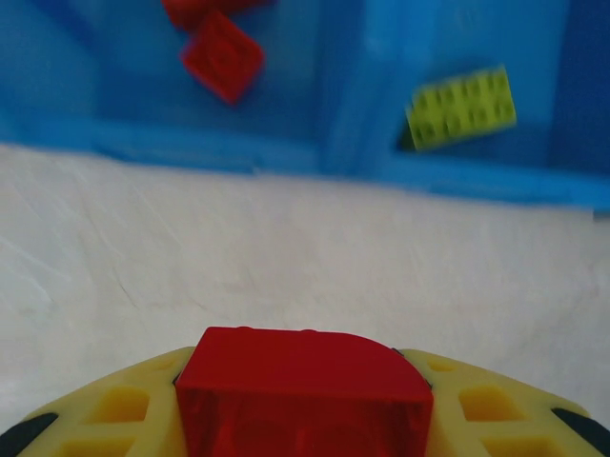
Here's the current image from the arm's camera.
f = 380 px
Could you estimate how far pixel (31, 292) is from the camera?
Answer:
21.6 centimetres.
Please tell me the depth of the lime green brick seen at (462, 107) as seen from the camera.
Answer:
21.0 centimetres.
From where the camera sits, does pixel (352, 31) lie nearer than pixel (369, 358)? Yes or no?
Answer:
No.
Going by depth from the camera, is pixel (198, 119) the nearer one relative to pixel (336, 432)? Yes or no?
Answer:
No.
